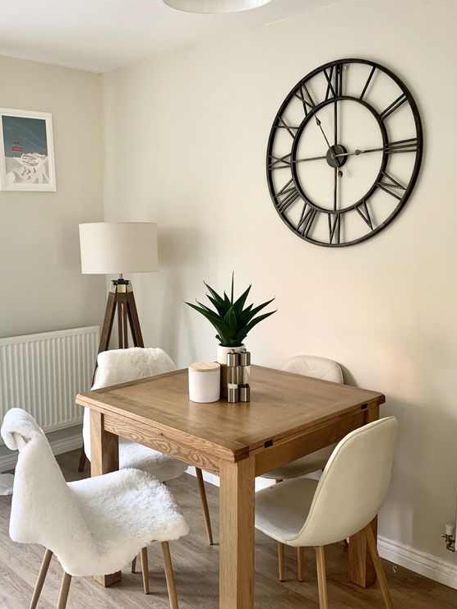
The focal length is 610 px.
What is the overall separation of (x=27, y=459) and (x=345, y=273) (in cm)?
165

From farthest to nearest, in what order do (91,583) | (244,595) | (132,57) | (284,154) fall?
1. (132,57)
2. (284,154)
3. (91,583)
4. (244,595)

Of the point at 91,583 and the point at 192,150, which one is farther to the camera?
the point at 192,150

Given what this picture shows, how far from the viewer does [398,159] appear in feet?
8.48

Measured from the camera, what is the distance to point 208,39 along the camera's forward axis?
3292 mm

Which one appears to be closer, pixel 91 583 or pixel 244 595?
pixel 244 595

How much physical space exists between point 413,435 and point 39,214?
249 cm

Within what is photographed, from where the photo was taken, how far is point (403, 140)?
2.56m

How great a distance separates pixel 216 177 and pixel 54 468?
1983mm

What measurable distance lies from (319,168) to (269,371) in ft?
3.20

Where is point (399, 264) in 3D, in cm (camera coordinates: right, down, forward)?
(73, -17, 262)

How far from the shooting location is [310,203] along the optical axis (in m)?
2.88

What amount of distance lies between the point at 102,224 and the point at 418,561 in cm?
227

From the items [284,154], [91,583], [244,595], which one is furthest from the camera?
[284,154]

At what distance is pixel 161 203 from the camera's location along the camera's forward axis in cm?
369

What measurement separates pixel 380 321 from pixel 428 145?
0.76 metres

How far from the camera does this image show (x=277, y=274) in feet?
10.2

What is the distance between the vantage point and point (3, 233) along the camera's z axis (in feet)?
11.6

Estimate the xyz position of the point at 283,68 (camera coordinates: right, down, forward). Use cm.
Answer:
(26, -113, 297)

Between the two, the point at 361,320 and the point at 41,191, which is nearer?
the point at 361,320

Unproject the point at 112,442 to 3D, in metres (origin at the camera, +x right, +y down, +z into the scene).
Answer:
(-0.48, 0.57, 2.50)

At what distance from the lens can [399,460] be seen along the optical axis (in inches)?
106

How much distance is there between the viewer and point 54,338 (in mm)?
3712
